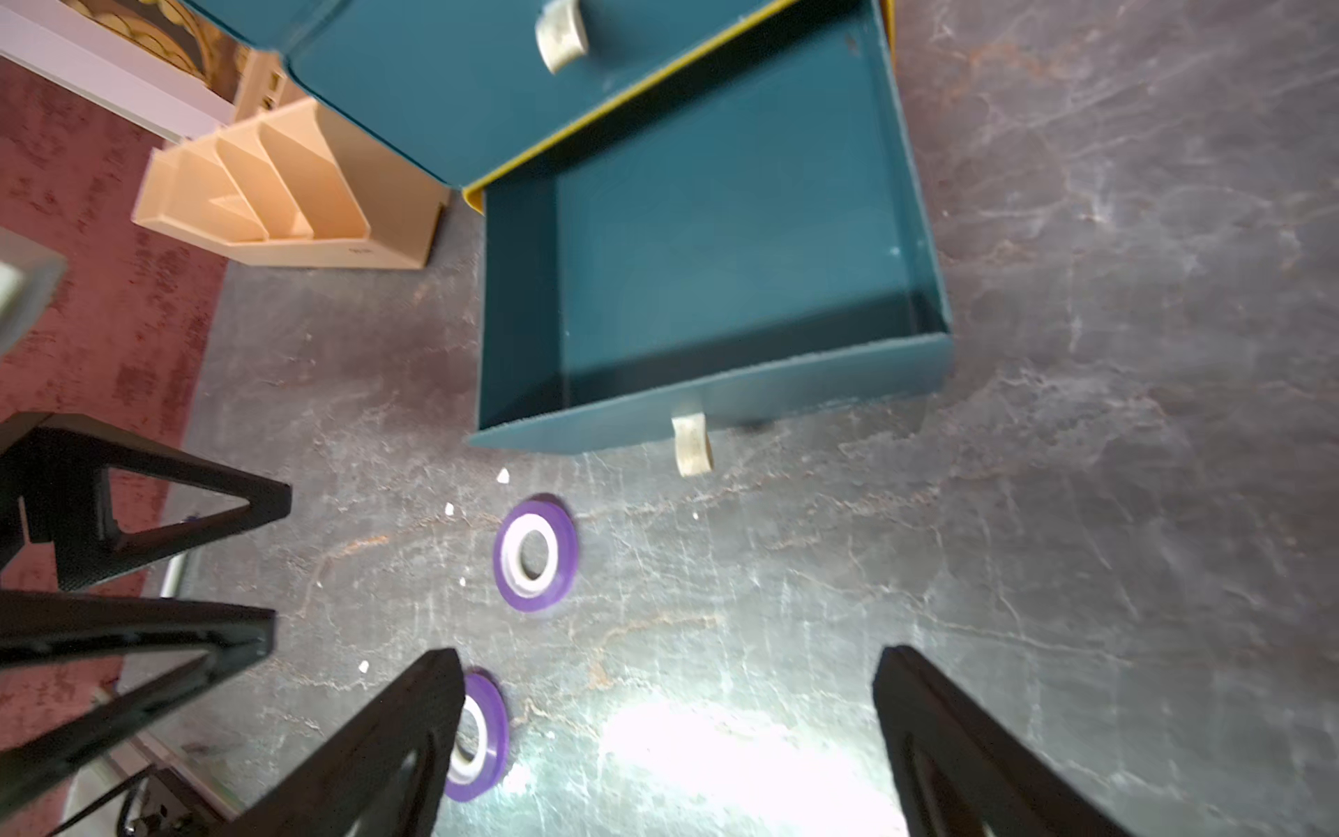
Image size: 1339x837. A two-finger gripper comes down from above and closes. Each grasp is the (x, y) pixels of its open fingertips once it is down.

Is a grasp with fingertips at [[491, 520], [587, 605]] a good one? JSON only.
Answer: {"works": true}

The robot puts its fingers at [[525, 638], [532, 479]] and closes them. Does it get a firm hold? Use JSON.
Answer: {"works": false, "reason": "blocked"}

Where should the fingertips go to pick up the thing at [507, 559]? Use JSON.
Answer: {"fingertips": [[482, 548], [602, 565]]}

